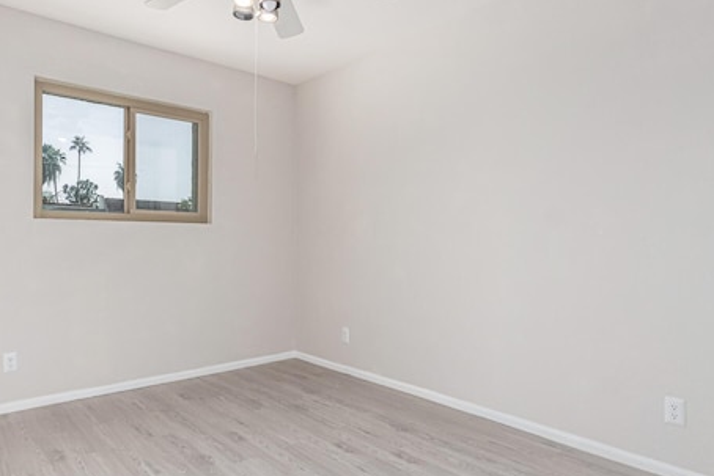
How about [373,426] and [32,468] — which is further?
[373,426]

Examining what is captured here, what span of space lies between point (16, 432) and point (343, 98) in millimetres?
3110

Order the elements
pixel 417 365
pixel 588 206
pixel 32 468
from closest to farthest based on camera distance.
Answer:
pixel 32 468
pixel 588 206
pixel 417 365

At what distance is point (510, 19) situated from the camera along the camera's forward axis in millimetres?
2982

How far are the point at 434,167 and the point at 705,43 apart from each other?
1522mm

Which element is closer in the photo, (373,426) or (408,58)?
(373,426)

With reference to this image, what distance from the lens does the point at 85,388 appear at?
3239 mm

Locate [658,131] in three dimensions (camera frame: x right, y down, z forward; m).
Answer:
(1.37, -0.49, 2.42)

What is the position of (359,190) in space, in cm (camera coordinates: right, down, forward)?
(1, -36, 391)

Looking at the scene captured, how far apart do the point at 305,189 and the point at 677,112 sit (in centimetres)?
276

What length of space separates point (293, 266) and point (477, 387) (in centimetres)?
199

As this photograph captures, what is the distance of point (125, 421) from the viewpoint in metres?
2.84

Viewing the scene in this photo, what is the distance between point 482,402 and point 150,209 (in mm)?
2630

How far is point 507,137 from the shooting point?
9.85ft

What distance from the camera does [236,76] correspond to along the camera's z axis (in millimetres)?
4088

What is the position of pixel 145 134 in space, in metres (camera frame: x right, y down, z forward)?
(-1.56, -0.76, 3.65)

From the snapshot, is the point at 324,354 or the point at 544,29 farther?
the point at 324,354

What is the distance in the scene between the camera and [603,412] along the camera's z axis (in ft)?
8.50

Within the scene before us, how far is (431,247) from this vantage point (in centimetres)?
340

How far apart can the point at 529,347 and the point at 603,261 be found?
63 cm

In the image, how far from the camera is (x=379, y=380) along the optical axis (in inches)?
147

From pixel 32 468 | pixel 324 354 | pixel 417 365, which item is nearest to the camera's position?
pixel 32 468

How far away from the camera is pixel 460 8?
311 cm
